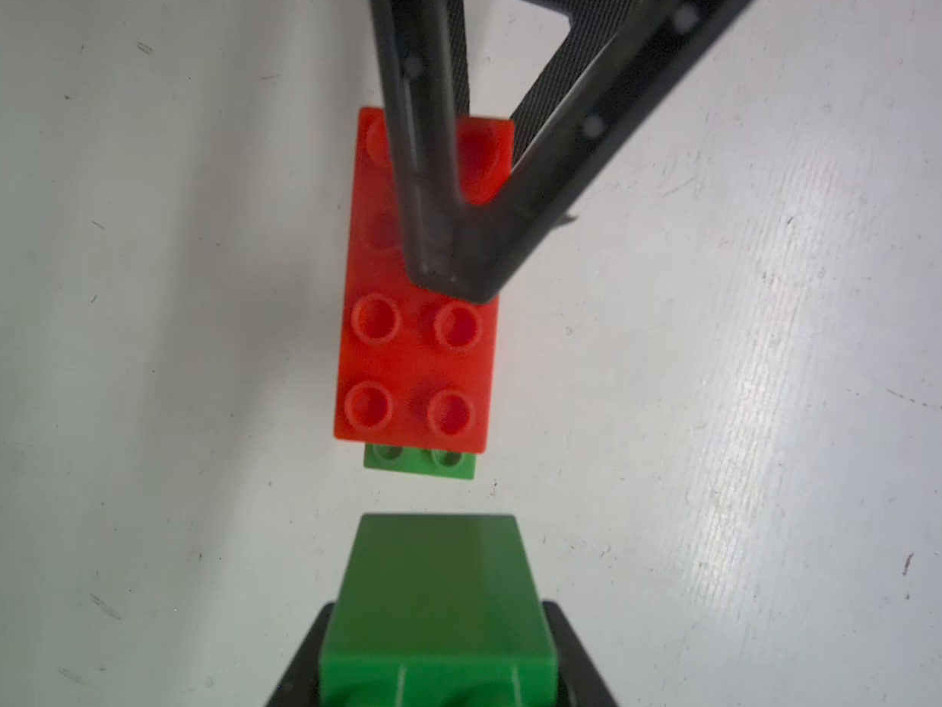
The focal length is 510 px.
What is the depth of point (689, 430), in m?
0.232
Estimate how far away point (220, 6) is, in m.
0.241
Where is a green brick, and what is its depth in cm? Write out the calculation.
Pixel: (440, 669)
Opposite edges: (321, 657), (556, 657)
Apparent span = 556 - 321 = 235 px
Real span: about 3.3 cm
Depth = focal length * real span / apparent span = 510 * 3.3 / 235 = 7.2 cm
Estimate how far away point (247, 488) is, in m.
0.244
